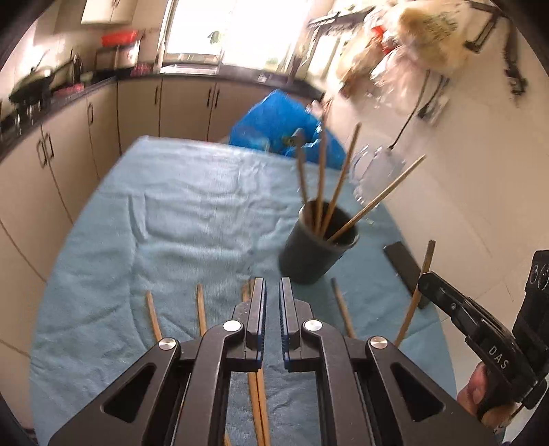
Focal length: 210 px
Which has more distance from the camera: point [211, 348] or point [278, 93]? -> point [278, 93]
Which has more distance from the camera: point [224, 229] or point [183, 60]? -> point [183, 60]
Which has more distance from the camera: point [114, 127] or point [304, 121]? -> point [114, 127]
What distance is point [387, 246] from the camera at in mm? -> ~411 mm
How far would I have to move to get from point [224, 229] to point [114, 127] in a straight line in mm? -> ~1477 mm
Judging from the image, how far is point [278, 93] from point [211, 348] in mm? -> ~779 mm
